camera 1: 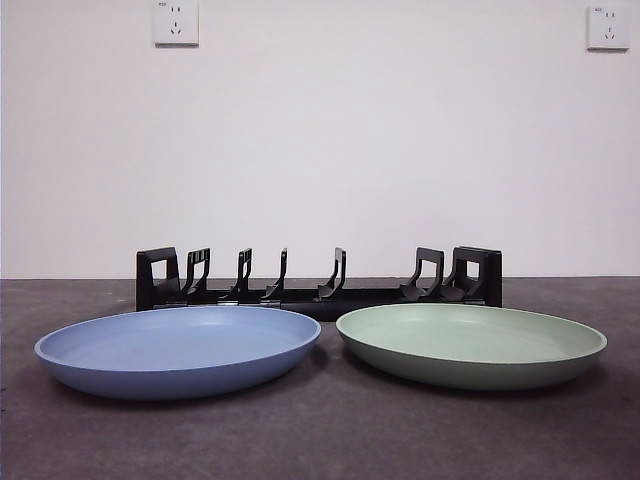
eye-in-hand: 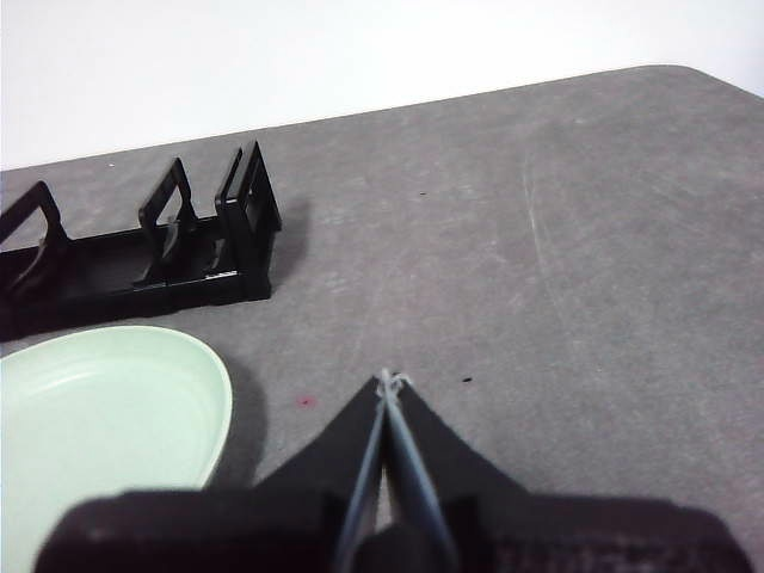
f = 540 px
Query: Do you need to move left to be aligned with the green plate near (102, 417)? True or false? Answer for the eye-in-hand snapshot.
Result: true
